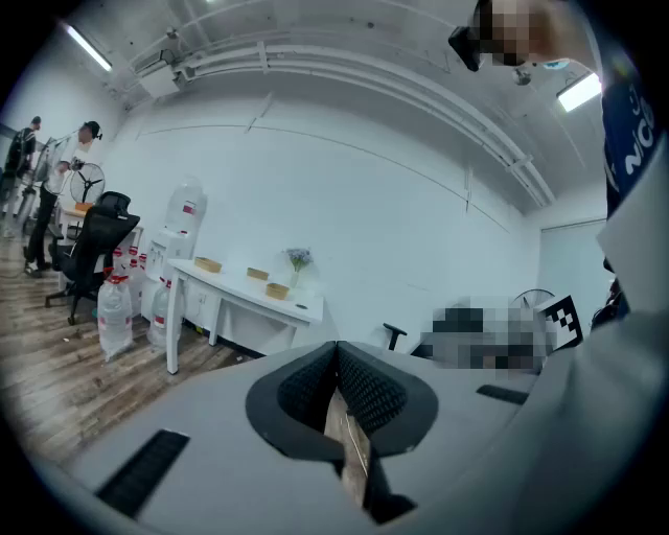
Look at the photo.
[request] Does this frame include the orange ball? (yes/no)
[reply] no
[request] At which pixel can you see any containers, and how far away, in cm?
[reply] (276, 291), 79 centimeters
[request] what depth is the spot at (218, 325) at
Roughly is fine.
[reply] 126 centimeters
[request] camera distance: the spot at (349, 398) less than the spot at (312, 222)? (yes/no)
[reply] yes
